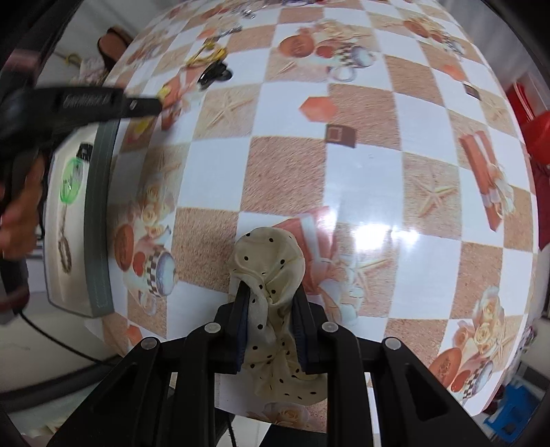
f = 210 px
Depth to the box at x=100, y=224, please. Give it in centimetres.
Roughly 20 cm.
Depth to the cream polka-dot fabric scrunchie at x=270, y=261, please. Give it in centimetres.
Roughly 13 cm.
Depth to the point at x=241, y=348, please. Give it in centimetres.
Roughly 8 cm.
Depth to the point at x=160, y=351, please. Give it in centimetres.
Roughly 6 cm.
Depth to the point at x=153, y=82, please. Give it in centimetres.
Roughly 21 cm.
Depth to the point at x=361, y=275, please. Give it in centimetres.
Roughly 14 cm.
